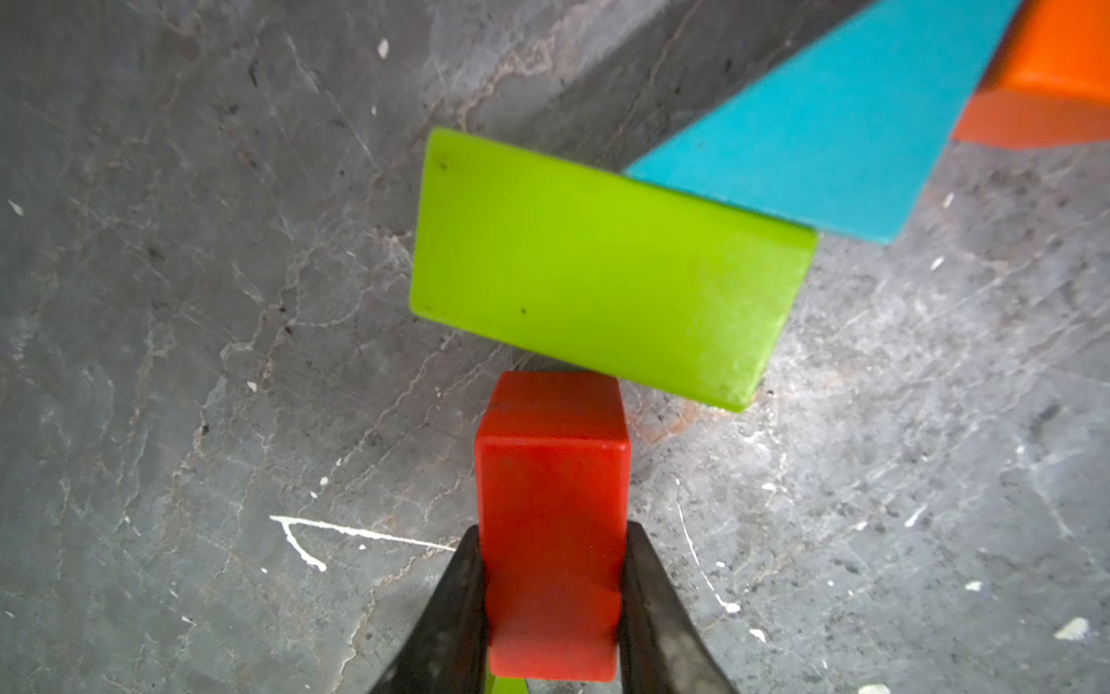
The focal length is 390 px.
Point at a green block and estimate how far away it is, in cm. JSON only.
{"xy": [600, 264], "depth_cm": 6.0}
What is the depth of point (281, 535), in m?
0.133
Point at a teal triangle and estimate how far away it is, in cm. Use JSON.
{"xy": [841, 132], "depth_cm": 5.1}
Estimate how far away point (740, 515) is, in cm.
10.4
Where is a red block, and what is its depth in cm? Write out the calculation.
Position in the image: (552, 445)
Edges: (478, 522), (626, 528)
Apparent span = sqrt((626 - 478)^2 + (528 - 522)^2) = 148 px
Real span ≈ 3.0 cm
Distance = focal length * real span / apparent span = 390 * 3.0 / 148 = 7.9 cm
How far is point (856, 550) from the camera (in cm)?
10.2
